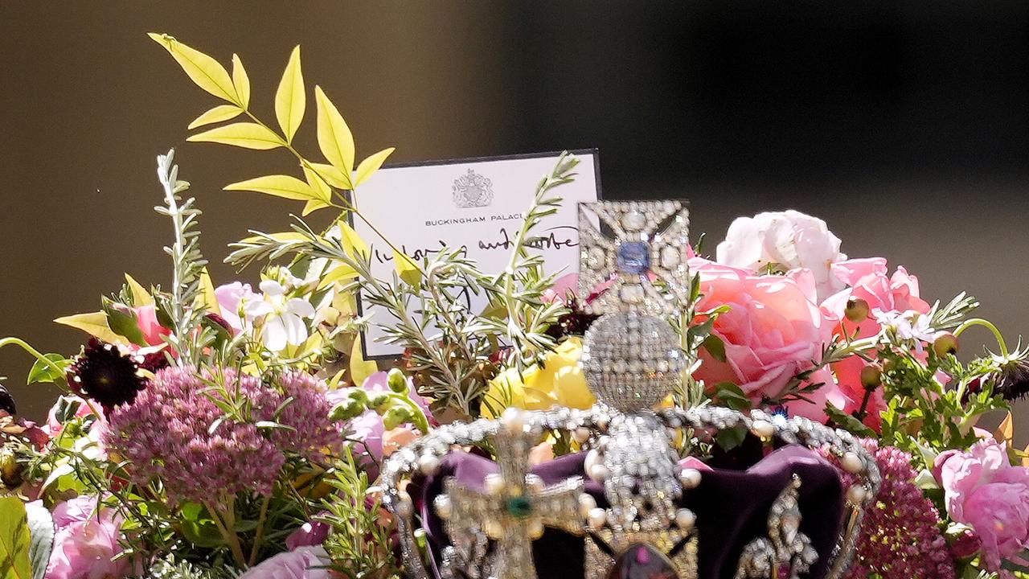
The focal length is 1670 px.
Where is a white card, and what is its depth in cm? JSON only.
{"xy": [467, 217], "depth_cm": 90.0}
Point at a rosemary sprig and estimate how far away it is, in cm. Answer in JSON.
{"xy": [182, 264], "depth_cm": 80.0}
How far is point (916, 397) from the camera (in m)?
0.835
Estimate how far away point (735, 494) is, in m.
0.674
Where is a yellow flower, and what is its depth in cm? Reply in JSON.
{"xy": [543, 384], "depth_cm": 77.2}
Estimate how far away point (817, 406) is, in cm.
82.9
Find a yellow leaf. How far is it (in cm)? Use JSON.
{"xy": [290, 97], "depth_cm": 80.2}
